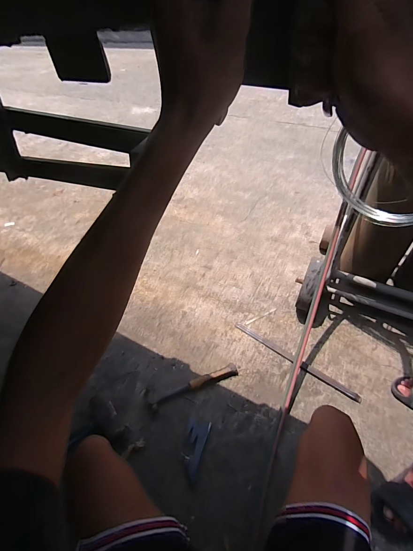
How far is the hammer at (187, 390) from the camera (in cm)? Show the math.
Edges: (148, 406), (236, 367)
Physical span across the view: about 34.5 cm
Span in the image = sqrt((236 - 148)^2 + (406 - 367)^2) = 96 px
Focal length: about 290 px
Distance from the camera = focal length * physical span / span in the image = 290 * 34.5 / 96 = 104.2 cm
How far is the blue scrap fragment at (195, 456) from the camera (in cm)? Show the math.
Edges: (210, 422), (191, 485)
Physical span across the view: about 20.4 cm
Span in the image = sqrt((210 - 191)^2 + (485 - 422)^2) = 66 px
Distance from the camera = focal length * physical span / span in the image = 290 * 20.4 / 66 = 89.6 cm
